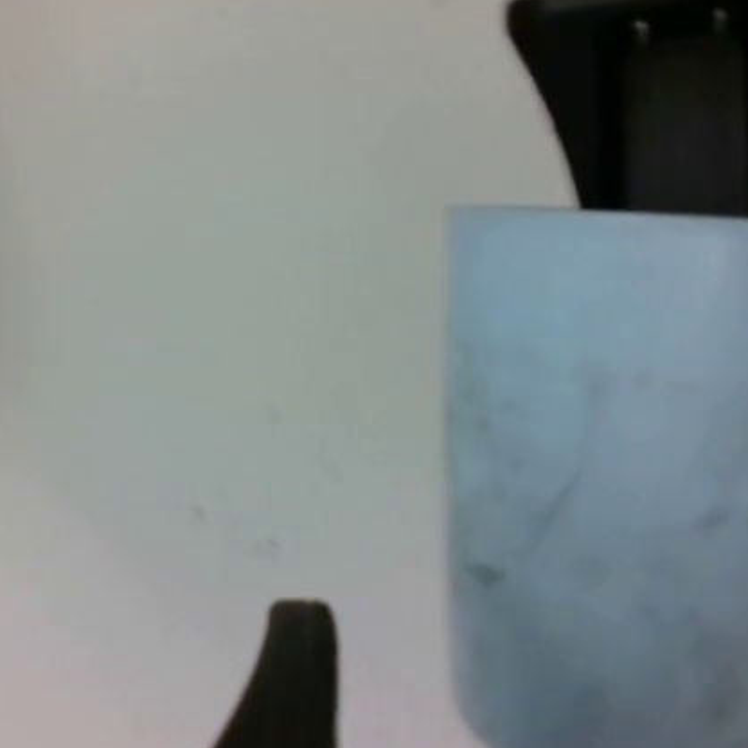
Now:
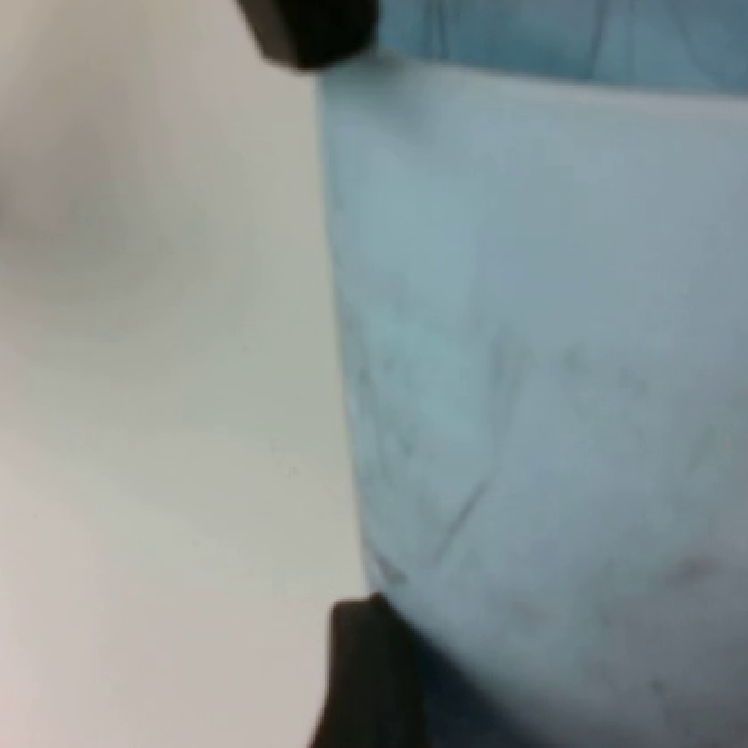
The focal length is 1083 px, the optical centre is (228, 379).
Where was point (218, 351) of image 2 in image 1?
out of view
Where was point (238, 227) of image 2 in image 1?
[13, 320]
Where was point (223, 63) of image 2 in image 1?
[16, 168]
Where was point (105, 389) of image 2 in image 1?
out of view
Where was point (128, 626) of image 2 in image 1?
out of view
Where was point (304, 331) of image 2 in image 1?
[66, 426]
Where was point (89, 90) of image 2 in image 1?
out of view
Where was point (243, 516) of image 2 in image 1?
out of view
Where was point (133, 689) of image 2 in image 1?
out of view
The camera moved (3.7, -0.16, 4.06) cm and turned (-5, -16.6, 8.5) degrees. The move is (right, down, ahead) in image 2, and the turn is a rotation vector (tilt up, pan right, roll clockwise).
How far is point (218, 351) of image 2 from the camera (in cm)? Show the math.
Same point in image 1: out of view, so can't triangulate
Estimated depth ≈ 43.4 cm
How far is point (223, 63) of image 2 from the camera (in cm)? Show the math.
Same point in image 1: (16, 168)
Lens distortion: small
Without the rotation = (16, 168) rotated by (5, 16.6, -8.5) degrees = (295, 83)
Parallax in x = 295 - 223 = 72 px
Pixels from centre = 295 - 228 = 67 px
Depth = (focal length × move right - pixels from centre × move ahead) / parallax = (1083 × 3.7 - 67 × 4.06) / 72 = (4007.1 - 272.02) / 72 = 3735.08 / 72 = 51.9 cm
